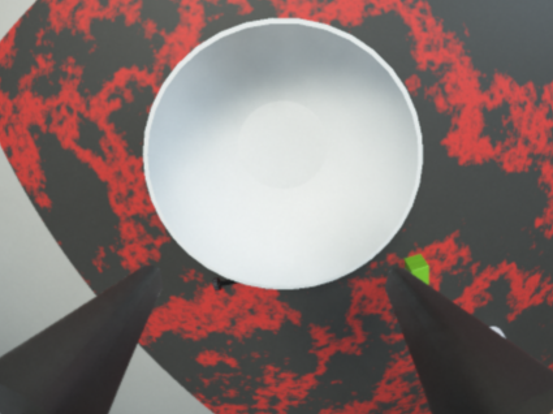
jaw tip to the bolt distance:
9.3 inches.
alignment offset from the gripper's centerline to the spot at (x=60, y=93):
8.7 inches left, 2.5 inches up.
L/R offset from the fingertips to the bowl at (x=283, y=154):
0.3 inches right.
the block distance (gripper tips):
9.8 inches.
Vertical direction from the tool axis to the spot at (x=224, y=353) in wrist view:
Down.
